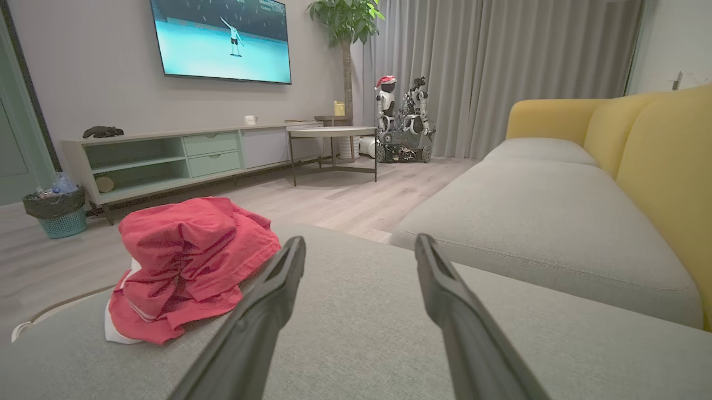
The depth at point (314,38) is 301.7 cm.
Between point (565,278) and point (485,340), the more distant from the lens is point (565,278).
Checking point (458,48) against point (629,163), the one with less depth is point (629,163).
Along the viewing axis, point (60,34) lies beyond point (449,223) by 80.9 cm.
